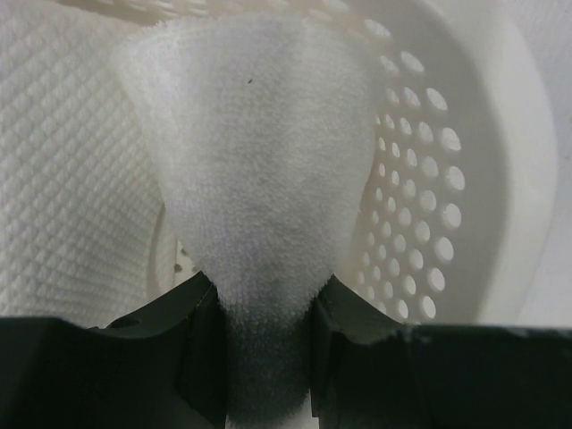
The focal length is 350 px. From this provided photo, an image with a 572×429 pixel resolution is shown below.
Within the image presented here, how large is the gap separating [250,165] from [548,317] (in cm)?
22.8

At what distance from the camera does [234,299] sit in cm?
8.9

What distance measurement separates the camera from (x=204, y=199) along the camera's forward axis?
0.085 metres

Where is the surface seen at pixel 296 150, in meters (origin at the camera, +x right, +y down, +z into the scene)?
(0.003, -0.016, 0.084)

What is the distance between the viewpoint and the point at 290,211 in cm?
8.6

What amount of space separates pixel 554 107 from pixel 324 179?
0.139 metres

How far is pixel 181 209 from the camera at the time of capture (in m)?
0.088

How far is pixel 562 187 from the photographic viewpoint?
176 mm

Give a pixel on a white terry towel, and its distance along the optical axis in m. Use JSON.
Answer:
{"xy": [255, 161], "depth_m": 0.082}

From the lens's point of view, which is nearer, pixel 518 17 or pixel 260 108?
pixel 260 108

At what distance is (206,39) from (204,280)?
0.200 ft

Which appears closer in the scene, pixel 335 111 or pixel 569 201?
pixel 335 111

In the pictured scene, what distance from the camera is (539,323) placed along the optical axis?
216 mm

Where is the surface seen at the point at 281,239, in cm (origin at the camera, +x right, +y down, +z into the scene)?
(-0.1, 0.5, 8.8)

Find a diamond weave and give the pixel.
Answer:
[71, 161]

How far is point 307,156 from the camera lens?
0.280ft

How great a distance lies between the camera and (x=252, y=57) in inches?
3.11

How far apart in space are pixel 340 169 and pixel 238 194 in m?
0.028

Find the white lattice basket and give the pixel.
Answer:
[429,179]

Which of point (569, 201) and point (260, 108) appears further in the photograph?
point (569, 201)
